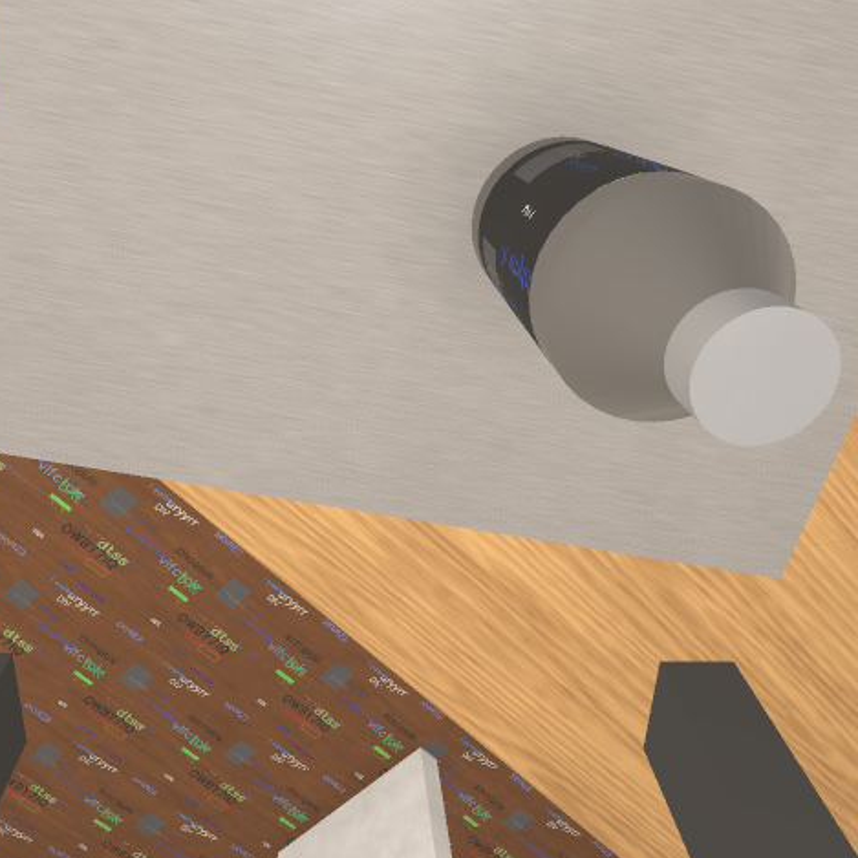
For the fingers to point straight at the bottle, how much horizontal and vertical travel is needed in inches? Digits only. Use signs: + is right and up. -> [+2.7, +0.5]
Is my end effector aligned on point (260, 52) inside 1 in? -> nope
Quick check: fingertips to the bottle, along the approach axis, how far in inches? Digits only. -> 4.3
How far forward until the jaws are level with point (260, 52) in inches? Digits only. -> 9.4
Check: point (582, 531) lies to the left of the end effector? -> nope
How far in front of the tool tip does point (582, 531) sit along the tool axis, ignoring sideways offset in inches? Digits only. -> 9.5
